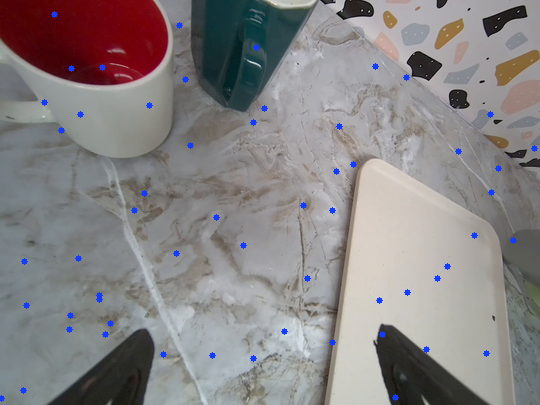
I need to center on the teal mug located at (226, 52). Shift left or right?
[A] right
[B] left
[B] left
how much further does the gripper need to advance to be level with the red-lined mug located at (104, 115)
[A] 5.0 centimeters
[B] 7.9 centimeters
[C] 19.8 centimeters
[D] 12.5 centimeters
[B] 7.9 centimeters
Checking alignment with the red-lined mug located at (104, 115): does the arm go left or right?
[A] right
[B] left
[B] left
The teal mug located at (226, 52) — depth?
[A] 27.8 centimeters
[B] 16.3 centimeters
[B] 16.3 centimeters
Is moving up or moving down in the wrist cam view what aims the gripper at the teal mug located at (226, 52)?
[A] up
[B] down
[A] up
